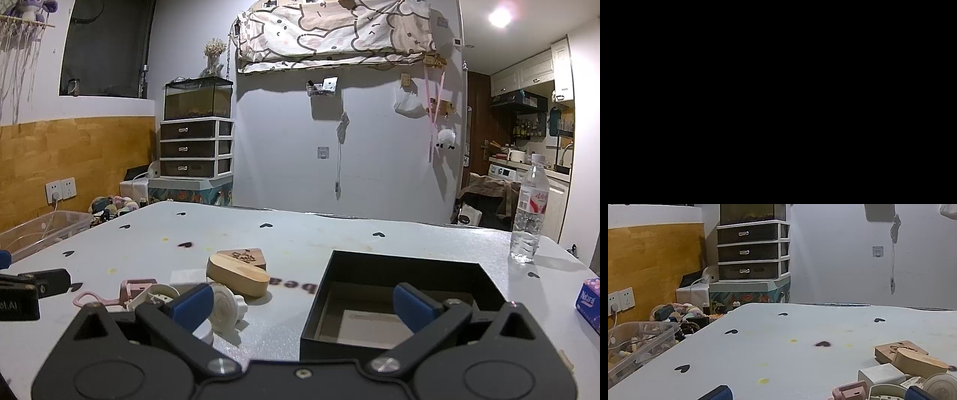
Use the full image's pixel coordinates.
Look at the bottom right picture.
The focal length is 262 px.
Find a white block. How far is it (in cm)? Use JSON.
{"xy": [880, 374], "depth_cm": 34.2}
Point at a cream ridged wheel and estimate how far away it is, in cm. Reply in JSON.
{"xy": [945, 387], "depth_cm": 28.7}
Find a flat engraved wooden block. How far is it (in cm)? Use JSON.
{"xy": [887, 350], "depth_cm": 43.3}
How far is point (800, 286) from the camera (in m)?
1.452
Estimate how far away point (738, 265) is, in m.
1.237
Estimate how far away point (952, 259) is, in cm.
122.5
